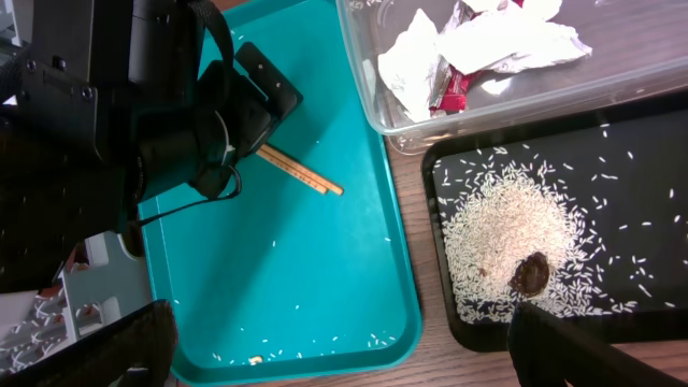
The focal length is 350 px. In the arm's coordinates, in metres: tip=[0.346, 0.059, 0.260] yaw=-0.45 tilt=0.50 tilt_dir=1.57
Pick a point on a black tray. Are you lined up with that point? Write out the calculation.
Black tray: pixel (643, 119)
Spot straight below the gripper: (401, 234)
Gap right in the image ≈ 0.207 m
Gap up in the image ≈ 0.105 m
Image right, in the arm's axes = (cos(yaw), sin(yaw)) = (cos(-0.45), sin(-0.45)) = (0.900, -0.435)
Image up, in the arm's axes = (-sin(yaw), cos(yaw)) = (0.435, 0.900)
Move = gap right * image right + gap up * image up = 0.207 * (0.900, -0.435) + 0.105 * (0.435, 0.900) = (0.232, 0.004) m
Target = tip + move = (0.346, 0.059) + (0.232, 0.004) = (0.578, 0.063) m
Length of the move = sqrt(0.232^2 + 0.004^2) = 0.232 m
Lined up (within 0.02 m)? 0.232 >= 0.02, so no
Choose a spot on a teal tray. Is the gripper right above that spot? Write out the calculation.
Teal tray: pixel (281, 263)
Spot straight below the gripper: (401, 234)
Gap right in the image ≈ -0.133 m
Gap up in the image ≈ -0.039 m
Image right, in the arm's axes = (cos(yaw), sin(yaw)) = (cos(-0.45), sin(-0.45)) = (0.900, -0.435)
Image up, in the arm's axes = (-sin(yaw), cos(yaw)) = (0.435, 0.900)
Move = gap right * image right + gap up * image up = -0.133 * (0.900, -0.435) + (-0.039) * (0.435, 0.900) = (-0.137, 0.023) m
Target = tip + move = (0.346, 0.059) + (-0.137, 0.023) = (0.209, 0.082) m
Length of the move = sqrt((-0.137)^2 + 0.023^2) = 0.139 m
Lined up (within 0.02 m)? 0.139 >= 0.02, so no
